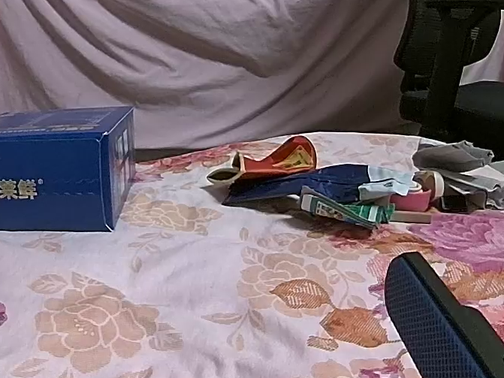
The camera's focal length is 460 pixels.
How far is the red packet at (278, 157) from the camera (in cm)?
41.6
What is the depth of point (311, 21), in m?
1.223
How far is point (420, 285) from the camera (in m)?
0.091
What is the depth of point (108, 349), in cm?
21.1
